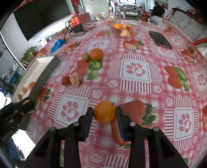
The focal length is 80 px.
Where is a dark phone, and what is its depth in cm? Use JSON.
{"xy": [160, 40], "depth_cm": 22.7}
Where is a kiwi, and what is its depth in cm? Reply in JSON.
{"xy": [85, 57], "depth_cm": 20.6}
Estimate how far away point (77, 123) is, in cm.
7.7
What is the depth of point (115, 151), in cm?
10.0
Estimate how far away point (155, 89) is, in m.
0.143
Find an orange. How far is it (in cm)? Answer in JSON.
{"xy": [104, 111], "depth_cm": 10.6}
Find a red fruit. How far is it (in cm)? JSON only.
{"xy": [66, 80], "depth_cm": 17.5}
